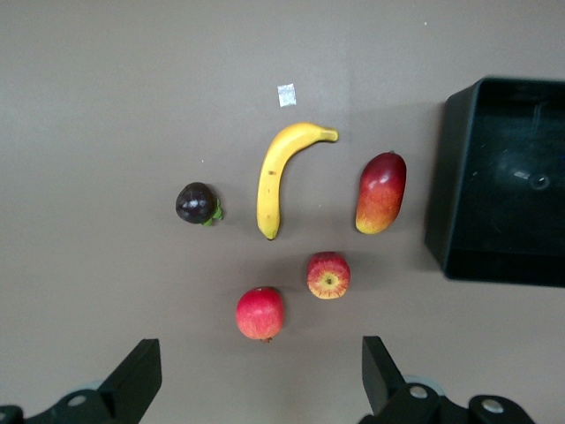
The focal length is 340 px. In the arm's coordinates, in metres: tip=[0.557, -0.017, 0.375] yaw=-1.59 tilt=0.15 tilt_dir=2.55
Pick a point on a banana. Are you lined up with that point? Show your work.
Banana: at (276, 177)
Where the gripper would land: (298, 203)
Gap right in the picture: about -0.031 m
Gap up in the picture: about 0.044 m
Picture right, in the arm's axes = (cos(yaw), sin(yaw)) = (cos(-1.59), sin(-1.59)) = (-0.019, -1.000)
Picture up, in the arm's axes = (-sin(yaw), cos(yaw)) = (1.000, -0.019)
Move = gap right * picture right + gap up * picture up = -0.031 * (-0.019, -1.000) + 0.044 * (1.000, -0.019) = (0.045, 0.030) m
New position = tip + move = (0.557, -0.017) + (0.045, 0.030) = (0.602, 0.013) m
Distance to move = sqrt(0.045^2 + 0.030^2) = 0.054 m
Lined up (within 0.02 m)? 0.054 >= 0.02, so no
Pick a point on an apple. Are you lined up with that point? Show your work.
Apple: at (328, 275)
Where the gripper would land: (298, 203)
Gap right in the picture: about 0.045 m
Gap up in the picture: about -0.095 m
Picture right, in the arm's axes = (cos(yaw), sin(yaw)) = (cos(-1.59), sin(-1.59)) = (-0.019, -1.000)
Picture up, in the arm's axes = (-sin(yaw), cos(yaw)) = (1.000, -0.019)
Move = gap right * picture right + gap up * picture up = 0.045 * (-0.019, -1.000) + (-0.095) * (1.000, -0.019) = (-0.096, -0.043) m
New position = tip + move = (0.557, -0.017) + (-0.096, -0.043) = (0.461, -0.060) m
Distance to move = sqrt((-0.096)^2 + (-0.043)^2) = 0.105 m
Lined up (within 0.02 m)? 0.105 >= 0.02, so no
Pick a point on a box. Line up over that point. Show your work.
Box: at (459, 177)
Where the gripper would land: (298, 203)
Gap right in the picture: about 0.201 m
Gap up in the picture: about 0.049 m
Picture right, in the arm's axes = (cos(yaw), sin(yaw)) = (cos(-1.59), sin(-1.59)) = (-0.019, -1.000)
Picture up, in the arm's axes = (-sin(yaw), cos(yaw)) = (1.000, -0.019)
Move = gap right * picture right + gap up * picture up = 0.201 * (-0.019, -1.000) + 0.049 * (1.000, -0.019) = (0.045, -0.202) m
New position = tip + move = (0.557, -0.017) + (0.045, -0.202) = (0.602, -0.219) m
Distance to move = sqrt(0.045^2 + (-0.202)^2) = 0.207 m
Lined up before moving (within 0.02 m)? 0.207 >= 0.02, so no
